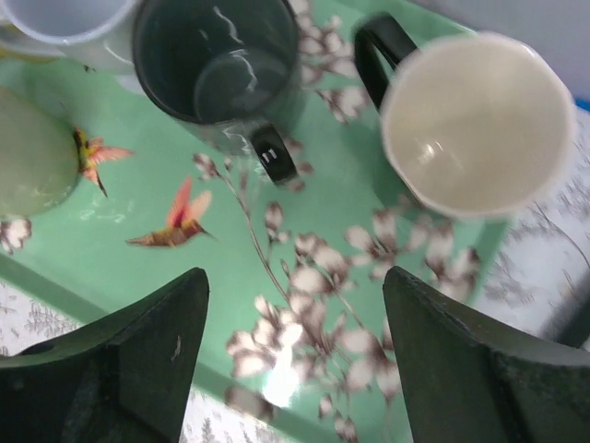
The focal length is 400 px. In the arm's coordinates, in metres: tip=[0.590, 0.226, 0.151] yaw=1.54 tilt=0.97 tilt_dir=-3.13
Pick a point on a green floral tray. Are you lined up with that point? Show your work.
Green floral tray: pixel (298, 251)
Spot straight below the gripper: (310, 269)
Error right in the picture ≈ -0.009 m
Error up in the picture ≈ 0.013 m
Picture right, in the arm's axes = (cos(yaw), sin(yaw)) = (cos(1.54), sin(1.54)) = (0.031, 1.000)
Picture up, in the arm's axes = (-sin(yaw), cos(yaw)) = (-1.000, 0.031)
Move = error right × picture right + error up × picture up = -0.009 × (0.031, 1.000) + 0.013 × (-1.000, 0.031) = (-0.013, -0.009) m
Goal = tip + move = (0.590, 0.226) + (-0.013, -0.009) = (0.577, 0.217) m
Length of the move = √((-0.013)² + (-0.009)²) = 0.016 m
Lined up (within 0.02 m)? 0.016 < 0.02, so yes
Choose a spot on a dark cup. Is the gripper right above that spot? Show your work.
Dark cup: pixel (217, 53)
Spot straight below the gripper: (310, 269)
Error right in the picture ≈ -0.067 m
Error up in the picture ≈ 0.158 m
Picture right, in the arm's axes = (cos(yaw), sin(yaw)) = (cos(1.54), sin(1.54)) = (0.031, 1.000)
Picture up, in the arm's axes = (-sin(yaw), cos(yaw)) = (-1.000, 0.031)
Move = error right × picture right + error up × picture up = -0.067 × (0.031, 1.000) + 0.158 × (-1.000, 0.031) = (-0.160, -0.062) m
Goal = tip + move = (0.590, 0.226) + (-0.160, -0.062) = (0.430, 0.164) m
Length of the move = √((-0.160)² + (-0.062)²) = 0.172 m
Lined up (within 0.02 m)? 0.172 ≥ 0.02, so no
